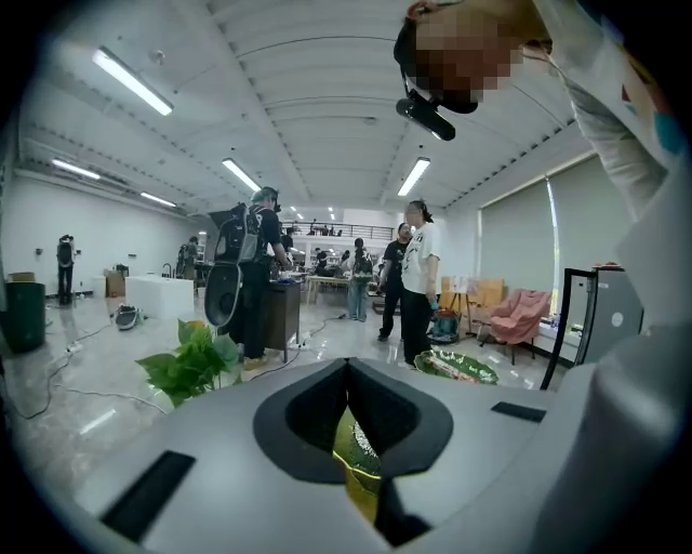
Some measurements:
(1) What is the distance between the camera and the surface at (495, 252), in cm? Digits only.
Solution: 252.5
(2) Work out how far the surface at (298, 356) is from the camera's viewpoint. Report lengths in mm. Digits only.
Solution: 1524
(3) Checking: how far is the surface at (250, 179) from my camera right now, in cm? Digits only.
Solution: 253.6
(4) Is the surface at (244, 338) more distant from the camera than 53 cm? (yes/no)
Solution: yes
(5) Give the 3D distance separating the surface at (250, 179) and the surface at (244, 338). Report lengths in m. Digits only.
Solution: 2.883
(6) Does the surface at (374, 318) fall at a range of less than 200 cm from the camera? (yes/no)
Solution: no
